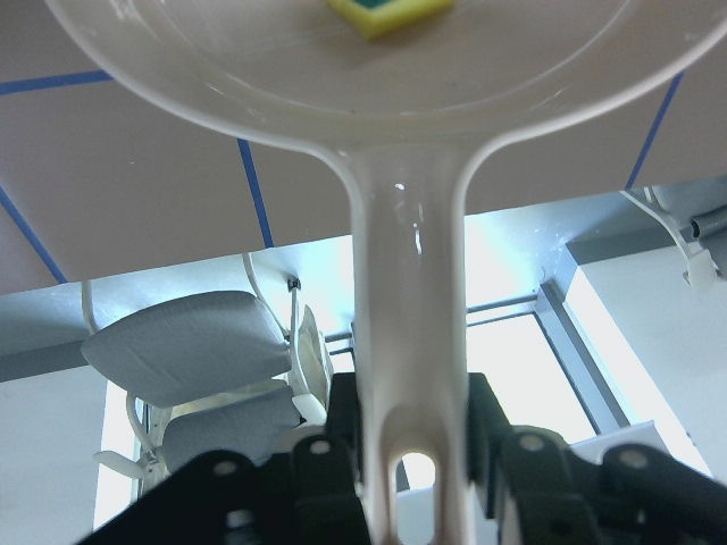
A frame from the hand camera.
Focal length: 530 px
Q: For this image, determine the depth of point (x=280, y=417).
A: The camera is 154 centimeters from point (x=280, y=417).
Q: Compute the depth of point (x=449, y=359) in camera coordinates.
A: I'd say 14 centimeters.
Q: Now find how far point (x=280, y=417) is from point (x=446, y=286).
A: Best guess: 149 centimeters.
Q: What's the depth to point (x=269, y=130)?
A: Roughly 15 centimeters.
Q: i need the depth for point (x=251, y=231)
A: It's 62 centimeters away.
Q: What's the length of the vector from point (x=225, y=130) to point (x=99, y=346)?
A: Best guess: 134 centimeters.
